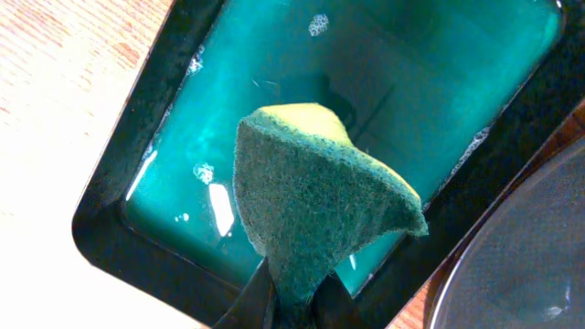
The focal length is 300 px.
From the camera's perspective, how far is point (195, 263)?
208 mm

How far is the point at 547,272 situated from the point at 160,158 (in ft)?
0.899

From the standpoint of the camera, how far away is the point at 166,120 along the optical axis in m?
0.185

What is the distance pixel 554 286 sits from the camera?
0.206 metres

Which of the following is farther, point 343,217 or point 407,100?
point 407,100

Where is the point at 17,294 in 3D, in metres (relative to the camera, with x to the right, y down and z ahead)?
(-0.210, 0.099, 0.224)

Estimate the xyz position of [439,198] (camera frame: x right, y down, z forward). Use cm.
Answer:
(9.3, 2.2, 19.1)

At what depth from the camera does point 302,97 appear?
181mm

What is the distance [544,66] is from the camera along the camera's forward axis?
0.171 metres

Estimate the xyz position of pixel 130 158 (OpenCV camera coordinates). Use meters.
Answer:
(-0.098, -0.004, 0.177)

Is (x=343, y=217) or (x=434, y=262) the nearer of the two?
(x=343, y=217)

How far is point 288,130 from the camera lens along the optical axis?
77 millimetres

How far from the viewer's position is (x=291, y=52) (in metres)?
0.175

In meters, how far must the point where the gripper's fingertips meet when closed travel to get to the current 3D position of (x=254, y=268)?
0.124

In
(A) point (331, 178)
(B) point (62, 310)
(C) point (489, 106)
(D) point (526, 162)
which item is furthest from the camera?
(B) point (62, 310)

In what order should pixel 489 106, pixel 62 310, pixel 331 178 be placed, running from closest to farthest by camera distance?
pixel 331 178, pixel 489 106, pixel 62 310

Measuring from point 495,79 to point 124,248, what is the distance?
9.87 inches

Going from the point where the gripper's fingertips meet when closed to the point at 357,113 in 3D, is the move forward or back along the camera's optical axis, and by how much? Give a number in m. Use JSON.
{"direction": "forward", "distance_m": 0.088}

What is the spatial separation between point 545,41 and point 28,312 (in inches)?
15.77

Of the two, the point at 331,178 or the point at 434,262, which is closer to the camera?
the point at 331,178

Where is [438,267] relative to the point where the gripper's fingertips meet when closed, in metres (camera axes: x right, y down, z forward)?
(0.081, 0.024, 0.070)

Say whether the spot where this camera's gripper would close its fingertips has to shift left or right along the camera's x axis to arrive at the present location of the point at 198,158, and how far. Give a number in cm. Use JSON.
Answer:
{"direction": "left", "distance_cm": 6.1}

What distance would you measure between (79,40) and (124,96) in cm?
4.0

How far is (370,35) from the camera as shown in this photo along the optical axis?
0.563 feet

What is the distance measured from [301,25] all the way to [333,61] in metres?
0.028

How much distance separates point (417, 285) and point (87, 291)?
0.235 meters

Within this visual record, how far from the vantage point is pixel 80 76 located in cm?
18.4
